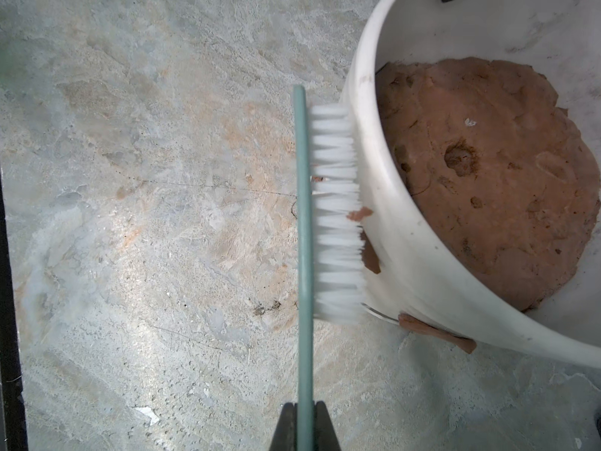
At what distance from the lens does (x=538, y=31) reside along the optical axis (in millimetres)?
170

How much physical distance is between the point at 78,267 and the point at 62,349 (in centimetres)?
6.5

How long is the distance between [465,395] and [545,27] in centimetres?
30.0

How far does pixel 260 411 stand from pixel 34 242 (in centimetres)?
25.0

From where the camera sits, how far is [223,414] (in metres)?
0.23

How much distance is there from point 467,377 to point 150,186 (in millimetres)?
365

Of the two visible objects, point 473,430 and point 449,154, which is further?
point 473,430

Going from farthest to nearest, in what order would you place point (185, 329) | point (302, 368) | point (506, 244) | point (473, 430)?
point (473, 430)
point (185, 329)
point (506, 244)
point (302, 368)

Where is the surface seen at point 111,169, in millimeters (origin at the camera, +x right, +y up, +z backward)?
(-182, 51, -241)

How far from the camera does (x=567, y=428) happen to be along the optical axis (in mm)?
274

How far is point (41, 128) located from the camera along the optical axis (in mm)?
239

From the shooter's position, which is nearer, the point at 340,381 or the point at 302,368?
the point at 302,368

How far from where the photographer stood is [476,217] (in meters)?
0.15

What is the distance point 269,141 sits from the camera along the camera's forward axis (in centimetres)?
26.5

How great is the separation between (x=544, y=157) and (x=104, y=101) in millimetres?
373

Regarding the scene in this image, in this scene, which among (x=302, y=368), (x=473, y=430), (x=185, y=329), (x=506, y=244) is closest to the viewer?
(x=302, y=368)

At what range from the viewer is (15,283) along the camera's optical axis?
0.22 metres

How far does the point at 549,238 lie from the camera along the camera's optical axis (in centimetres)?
15.5

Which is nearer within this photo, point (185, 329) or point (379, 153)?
point (379, 153)

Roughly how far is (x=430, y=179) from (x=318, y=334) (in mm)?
166

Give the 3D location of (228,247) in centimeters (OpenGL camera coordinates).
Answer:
(-7.0, -2.0, -24.5)

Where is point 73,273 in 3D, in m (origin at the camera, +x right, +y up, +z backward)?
(-0.204, -0.040, -0.225)

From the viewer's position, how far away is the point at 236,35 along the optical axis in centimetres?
28.3
